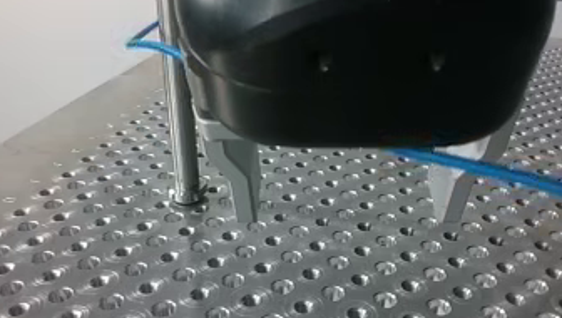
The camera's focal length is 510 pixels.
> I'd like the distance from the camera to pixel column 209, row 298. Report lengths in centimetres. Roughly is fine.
19cm
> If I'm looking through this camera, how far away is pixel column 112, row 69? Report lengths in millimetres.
1280mm
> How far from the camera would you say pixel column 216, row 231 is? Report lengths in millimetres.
232mm
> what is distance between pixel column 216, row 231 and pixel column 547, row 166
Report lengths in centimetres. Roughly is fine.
20cm
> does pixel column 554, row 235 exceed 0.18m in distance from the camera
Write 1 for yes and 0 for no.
1
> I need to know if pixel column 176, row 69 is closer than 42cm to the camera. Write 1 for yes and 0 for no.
1
